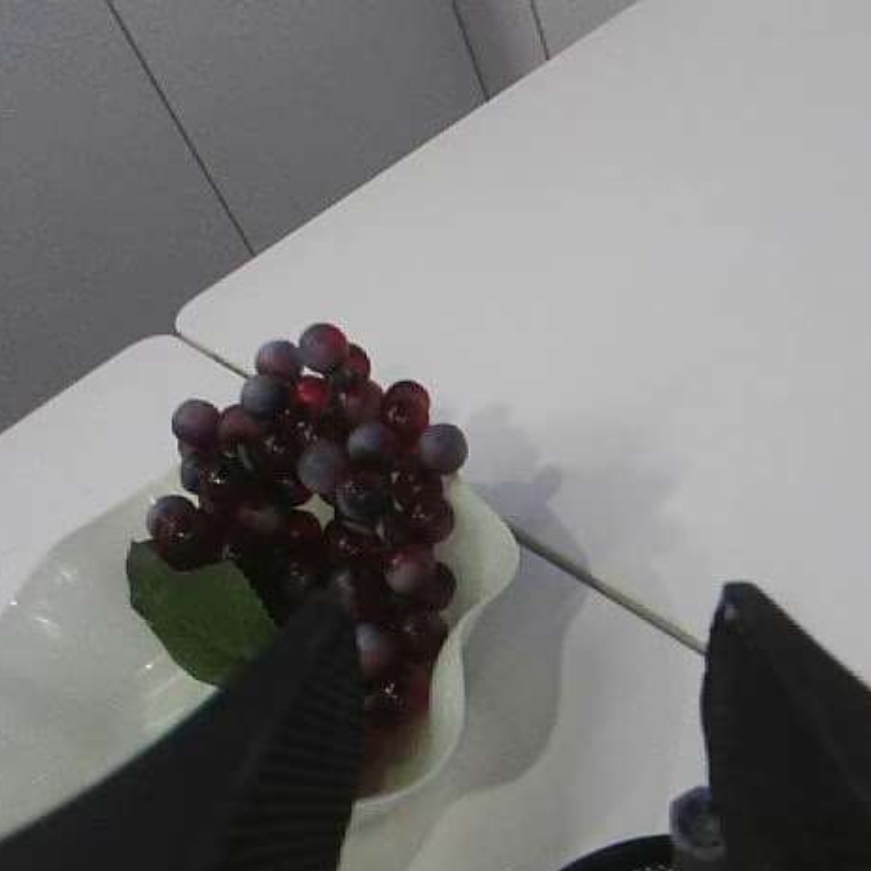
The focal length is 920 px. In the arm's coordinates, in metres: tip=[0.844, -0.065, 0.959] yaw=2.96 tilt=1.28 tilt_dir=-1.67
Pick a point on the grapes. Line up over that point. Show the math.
Grapes: pixel (325, 475)
Going straight down, the gripper lands at: (629, 861)
Error right in the image ≈ -0.100 m
Error up in the image ≈ 0.162 m
Image right, in the arm's axes = (cos(yaw), sin(yaw)) = (cos(2.96), sin(2.96)) = (-0.984, 0.181)
Image up, in the arm's axes = (-sin(yaw), cos(yaw)) = (-0.181, -0.984)
Move = error right × image right + error up × image up = -0.100 × (-0.984, 0.181) + 0.162 × (-0.181, -0.984) = (0.069, -0.178) m
Target = tip + move = (0.844, -0.065) + (0.069, -0.178) = (0.913, -0.243) m
Distance to move = √(0.069² + (-0.178)²) = 0.191 m
Lined up already (within 0.02 m)? 0.191 ≥ 0.02, so no
